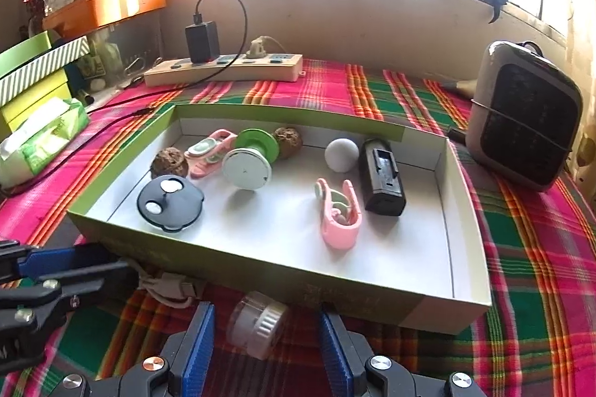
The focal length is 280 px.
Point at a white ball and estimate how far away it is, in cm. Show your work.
Pixel: (341, 154)
Edge pixels: (324, 153), (358, 157)
Apparent size = √((358 − 324)² + (157 − 153)²) = 34 px
Real size ≈ 2.4 cm
Distance from the camera = focal length × real size / apparent size = 280 × 2.4 / 34 = 19.8 cm
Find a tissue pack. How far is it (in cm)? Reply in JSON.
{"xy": [41, 140], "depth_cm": 23.9}
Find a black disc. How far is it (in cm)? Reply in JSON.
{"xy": [170, 202], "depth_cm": 16.8}
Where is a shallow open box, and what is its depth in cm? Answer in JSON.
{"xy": [467, 252], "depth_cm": 12.5}
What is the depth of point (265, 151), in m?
0.193
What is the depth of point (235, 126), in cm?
23.0
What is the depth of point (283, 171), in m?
0.205
